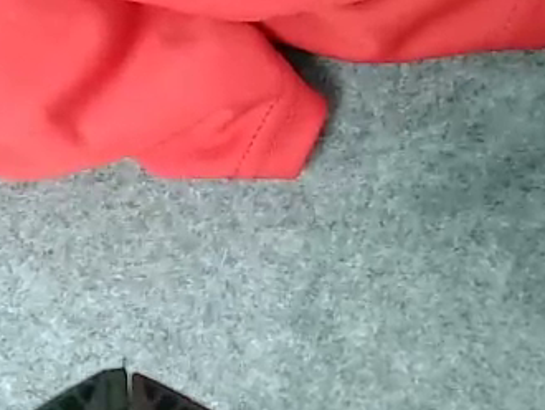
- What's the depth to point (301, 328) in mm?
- Relative to the camera, point (301, 328) sits at a depth of 233 millimeters.
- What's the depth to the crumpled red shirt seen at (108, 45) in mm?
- Relative to the camera, the crumpled red shirt seen at (108, 45) sits at a depth of 204 millimeters.
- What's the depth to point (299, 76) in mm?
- Relative to the camera, point (299, 76) sits at a depth of 229 millimeters.
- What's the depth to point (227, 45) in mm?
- Relative to the camera, point (227, 45) sits at a depth of 207 millimeters.
